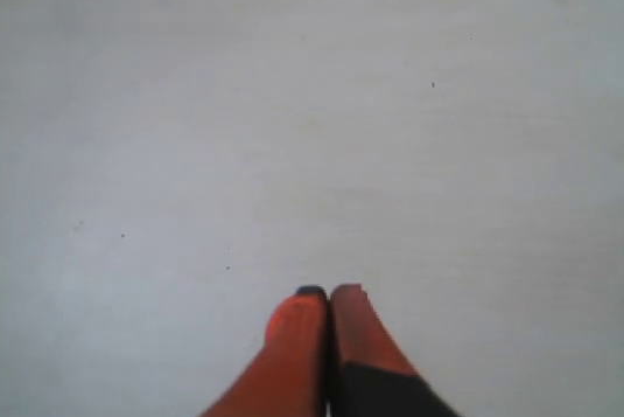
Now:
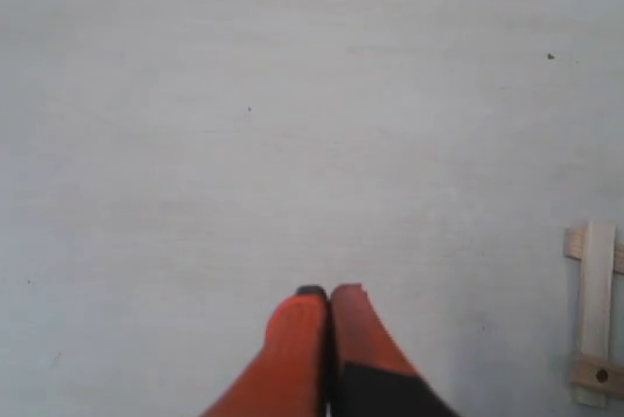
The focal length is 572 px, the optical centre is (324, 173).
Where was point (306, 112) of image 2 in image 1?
[499, 81]
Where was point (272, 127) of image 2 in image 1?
[458, 102]
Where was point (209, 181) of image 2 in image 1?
[389, 166]
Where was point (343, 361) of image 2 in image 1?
on the gripper
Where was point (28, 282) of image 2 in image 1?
[226, 267]
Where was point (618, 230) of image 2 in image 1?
out of view
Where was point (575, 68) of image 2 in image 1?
out of view
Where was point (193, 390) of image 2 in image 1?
hidden
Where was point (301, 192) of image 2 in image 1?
[493, 174]
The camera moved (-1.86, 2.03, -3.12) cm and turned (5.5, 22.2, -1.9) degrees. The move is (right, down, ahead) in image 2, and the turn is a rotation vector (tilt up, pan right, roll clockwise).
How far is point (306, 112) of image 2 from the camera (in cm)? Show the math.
Match in image 1: (499, 81)
Lens distortion: small
With the camera's turn undone = (499, 81) rotated by (-5.5, -22.2, 1.9) degrees = (273, 142)
Disparity in x = 273 - 306 = -33 px
Pixels from centre = 273 - 324 = -51 px
Depth = (focal length × move right - pixels from centre × move ahead) / disparity = (572 × (-1.86) - (-51) × (-3.12)) / (-33) = (-1063.92 - 159.12) / (-33) = -1223.04 / (-33) = 37.1 cm
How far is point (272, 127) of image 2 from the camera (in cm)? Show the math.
Match in image 1: (458, 102)
Lens distortion: small
With the camera's turn undone = (458, 102) rotated by (-5.5, -22.2, 1.9) degrees = (234, 159)
Disparity in x = 234 - 272 = -38 px
Pixels from centre = 234 - 324 = -90 px
Depth = (focal length × move right - pixels from centre × move ahead) / disparity = (572 × (-1.86) - (-90) × (-3.12)) / (-38) = (-1063.92 - 280.8) / (-38) = -1344.72 / (-38) = 35.4 cm
